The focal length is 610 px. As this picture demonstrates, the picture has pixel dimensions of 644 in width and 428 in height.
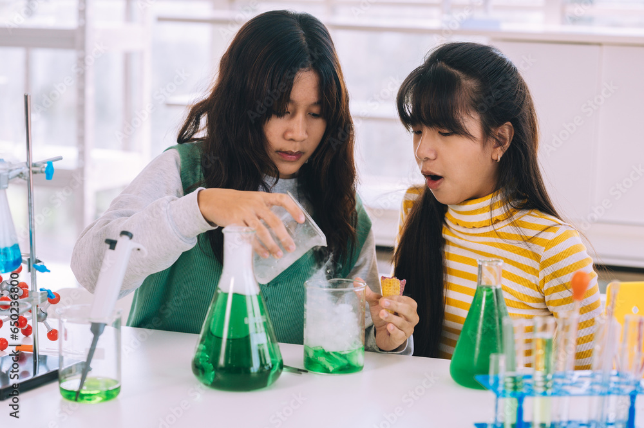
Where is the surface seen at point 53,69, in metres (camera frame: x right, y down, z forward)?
(-1.33, -0.72, 3.06)

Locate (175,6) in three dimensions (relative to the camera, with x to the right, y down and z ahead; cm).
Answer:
(-80, -113, 334)

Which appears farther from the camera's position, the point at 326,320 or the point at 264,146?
the point at 264,146

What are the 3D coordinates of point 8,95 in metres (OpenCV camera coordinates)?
(-1.57, -0.60, 3.09)

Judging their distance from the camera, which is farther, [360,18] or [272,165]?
[360,18]

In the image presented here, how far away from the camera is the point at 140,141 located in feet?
11.0

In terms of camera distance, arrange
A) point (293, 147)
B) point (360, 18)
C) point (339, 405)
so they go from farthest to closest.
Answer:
point (360, 18) > point (293, 147) > point (339, 405)

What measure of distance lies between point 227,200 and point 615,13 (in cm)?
255

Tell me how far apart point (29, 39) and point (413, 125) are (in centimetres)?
240

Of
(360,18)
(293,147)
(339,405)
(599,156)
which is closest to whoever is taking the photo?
(339,405)

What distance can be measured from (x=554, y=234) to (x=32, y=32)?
268cm

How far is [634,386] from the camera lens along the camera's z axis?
2.27 feet

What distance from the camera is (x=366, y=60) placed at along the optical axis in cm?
293

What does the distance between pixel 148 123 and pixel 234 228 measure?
2758mm

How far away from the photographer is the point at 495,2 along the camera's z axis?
115 inches

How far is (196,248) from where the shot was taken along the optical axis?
124cm

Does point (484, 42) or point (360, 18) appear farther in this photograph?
point (360, 18)

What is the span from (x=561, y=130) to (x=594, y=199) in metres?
0.30

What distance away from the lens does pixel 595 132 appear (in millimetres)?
2326

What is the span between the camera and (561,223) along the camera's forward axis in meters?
1.19

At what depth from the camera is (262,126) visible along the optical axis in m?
1.20

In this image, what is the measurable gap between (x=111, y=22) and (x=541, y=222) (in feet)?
9.11

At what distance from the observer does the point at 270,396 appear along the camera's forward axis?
828 mm
